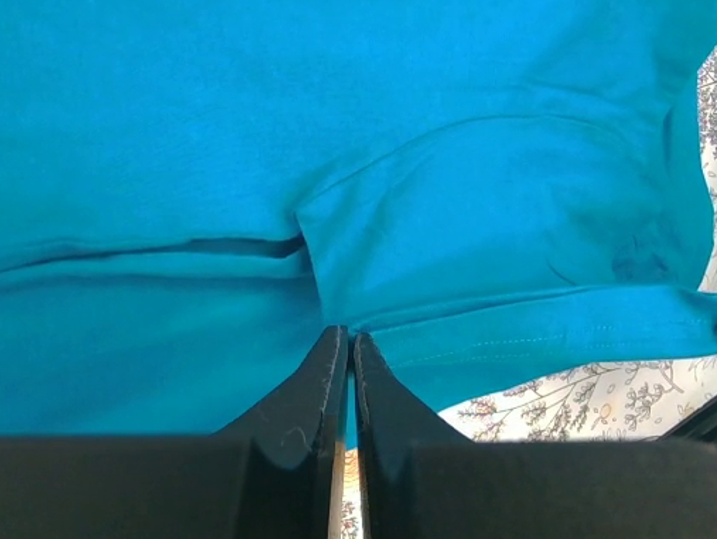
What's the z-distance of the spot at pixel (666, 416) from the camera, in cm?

Around 36.2 centimetres.

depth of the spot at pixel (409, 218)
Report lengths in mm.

About 210 millimetres from the camera.

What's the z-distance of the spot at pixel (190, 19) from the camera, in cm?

Maybe 17.5 centimetres.

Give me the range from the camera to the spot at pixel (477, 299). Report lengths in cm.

Somewhere near 20.7 centimetres.

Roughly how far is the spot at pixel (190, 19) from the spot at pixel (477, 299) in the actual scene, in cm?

Around 13.7 centimetres, point to point.

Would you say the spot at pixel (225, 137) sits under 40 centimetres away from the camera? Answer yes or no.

yes

